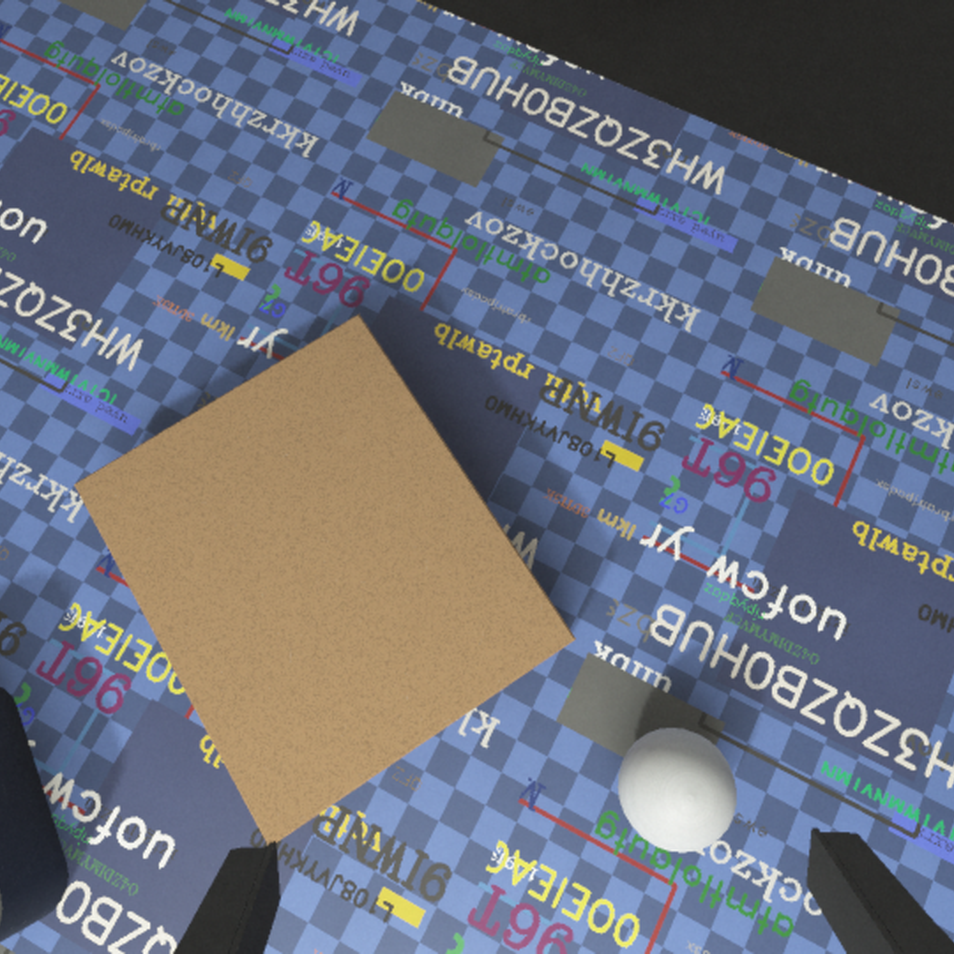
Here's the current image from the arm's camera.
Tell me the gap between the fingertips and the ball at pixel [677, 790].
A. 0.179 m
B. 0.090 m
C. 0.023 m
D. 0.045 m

A.

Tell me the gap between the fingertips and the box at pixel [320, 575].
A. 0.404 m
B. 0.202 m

B.

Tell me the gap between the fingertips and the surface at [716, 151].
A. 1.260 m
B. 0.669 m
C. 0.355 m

C.

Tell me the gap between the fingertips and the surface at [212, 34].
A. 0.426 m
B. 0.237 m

A.

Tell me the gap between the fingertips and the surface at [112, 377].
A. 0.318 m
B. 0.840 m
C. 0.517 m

A.

